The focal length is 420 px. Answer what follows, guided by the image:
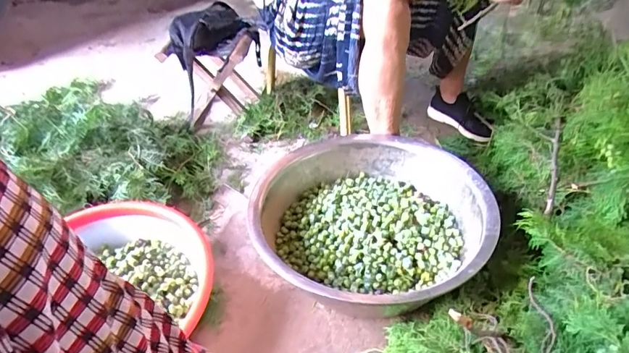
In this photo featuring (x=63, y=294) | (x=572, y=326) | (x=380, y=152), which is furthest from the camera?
(x=380, y=152)

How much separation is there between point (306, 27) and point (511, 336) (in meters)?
0.713

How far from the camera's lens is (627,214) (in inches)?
29.13

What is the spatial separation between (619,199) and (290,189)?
0.640 m

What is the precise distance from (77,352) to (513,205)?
3.024ft

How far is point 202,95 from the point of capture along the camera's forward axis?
46.83 inches

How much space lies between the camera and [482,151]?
1.122m

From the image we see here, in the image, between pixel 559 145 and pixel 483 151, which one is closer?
pixel 559 145

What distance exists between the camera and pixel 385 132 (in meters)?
0.973

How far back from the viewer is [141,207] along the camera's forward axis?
2.699 feet

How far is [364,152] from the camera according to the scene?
3.187 ft

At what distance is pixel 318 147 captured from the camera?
37.35 inches

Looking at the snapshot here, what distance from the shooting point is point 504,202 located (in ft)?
3.093

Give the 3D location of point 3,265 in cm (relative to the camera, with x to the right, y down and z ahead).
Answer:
(-13.4, 3.8, 18.1)

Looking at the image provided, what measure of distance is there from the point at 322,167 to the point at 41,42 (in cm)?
162.1

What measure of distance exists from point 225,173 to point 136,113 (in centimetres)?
28.8

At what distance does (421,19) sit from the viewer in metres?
1.099

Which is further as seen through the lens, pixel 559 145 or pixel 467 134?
pixel 467 134

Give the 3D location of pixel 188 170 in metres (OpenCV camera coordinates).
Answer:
(-0.307, -0.015, 1.019)

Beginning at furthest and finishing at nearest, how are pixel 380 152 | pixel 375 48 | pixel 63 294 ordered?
1. pixel 380 152
2. pixel 375 48
3. pixel 63 294

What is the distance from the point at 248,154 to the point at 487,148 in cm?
63.6

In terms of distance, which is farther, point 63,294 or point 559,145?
point 559,145

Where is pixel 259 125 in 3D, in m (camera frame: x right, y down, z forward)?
(-0.160, -0.147, 1.211)
